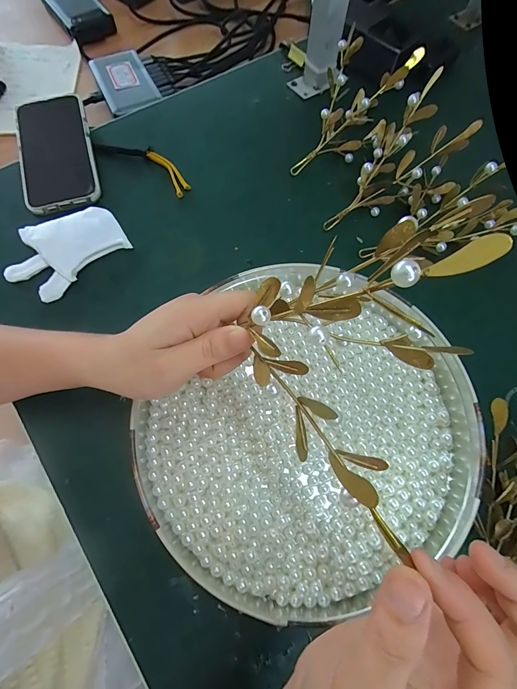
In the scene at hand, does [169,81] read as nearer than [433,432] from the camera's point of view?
No

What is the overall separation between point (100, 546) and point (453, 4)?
0.88 metres

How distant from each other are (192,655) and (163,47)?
0.76m

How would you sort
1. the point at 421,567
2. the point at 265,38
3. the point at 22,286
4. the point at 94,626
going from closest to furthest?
the point at 421,567 < the point at 94,626 < the point at 22,286 < the point at 265,38

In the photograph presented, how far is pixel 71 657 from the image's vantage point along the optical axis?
0.875 ft

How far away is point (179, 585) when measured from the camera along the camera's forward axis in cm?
26.2

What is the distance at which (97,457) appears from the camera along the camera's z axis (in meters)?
0.29

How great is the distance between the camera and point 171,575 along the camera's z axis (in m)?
0.26

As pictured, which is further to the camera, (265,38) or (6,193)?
(265,38)

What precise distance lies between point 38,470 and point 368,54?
68.6 cm

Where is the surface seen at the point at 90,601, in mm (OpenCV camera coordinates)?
(-145, 222, 291)

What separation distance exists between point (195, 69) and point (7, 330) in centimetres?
46.3

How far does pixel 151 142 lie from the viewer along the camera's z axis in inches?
16.23

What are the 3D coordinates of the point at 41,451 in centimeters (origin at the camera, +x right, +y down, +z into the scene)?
(-18.5, 9.2, 28.8)

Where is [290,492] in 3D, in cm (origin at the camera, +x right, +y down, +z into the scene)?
(2.6, 12.2, 27.6)

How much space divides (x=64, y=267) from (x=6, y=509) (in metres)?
0.25

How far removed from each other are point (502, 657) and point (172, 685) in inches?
9.05

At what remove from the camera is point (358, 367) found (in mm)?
316

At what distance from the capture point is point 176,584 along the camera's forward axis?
0.26 m

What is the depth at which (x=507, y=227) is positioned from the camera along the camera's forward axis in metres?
0.33

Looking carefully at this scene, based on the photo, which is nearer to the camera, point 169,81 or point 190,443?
point 190,443

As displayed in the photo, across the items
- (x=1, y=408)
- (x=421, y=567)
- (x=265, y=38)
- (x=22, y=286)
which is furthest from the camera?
(x=1, y=408)

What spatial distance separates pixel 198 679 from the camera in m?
0.24
